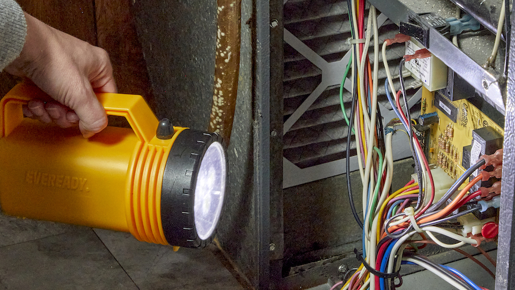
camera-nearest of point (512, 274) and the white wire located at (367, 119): point (512, 274)
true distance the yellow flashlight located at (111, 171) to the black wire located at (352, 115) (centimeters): 25.1
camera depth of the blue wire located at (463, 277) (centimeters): 99.7
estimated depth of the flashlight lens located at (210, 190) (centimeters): 104.6
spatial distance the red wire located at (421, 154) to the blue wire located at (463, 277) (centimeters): 12.1
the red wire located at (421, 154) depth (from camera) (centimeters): 99.3
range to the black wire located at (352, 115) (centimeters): 109.1
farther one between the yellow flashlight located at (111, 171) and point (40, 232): point (40, 232)
